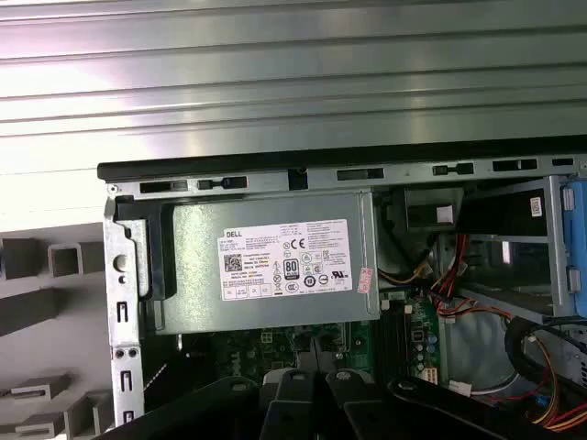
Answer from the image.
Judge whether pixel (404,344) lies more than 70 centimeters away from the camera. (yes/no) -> no
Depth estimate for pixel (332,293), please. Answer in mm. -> 215 millimeters
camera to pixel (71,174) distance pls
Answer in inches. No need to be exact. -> 15 inches
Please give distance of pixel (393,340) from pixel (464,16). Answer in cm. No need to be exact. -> 34 centimeters
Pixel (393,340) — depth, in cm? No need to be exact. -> 35 centimeters
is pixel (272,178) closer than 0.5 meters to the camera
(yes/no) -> yes
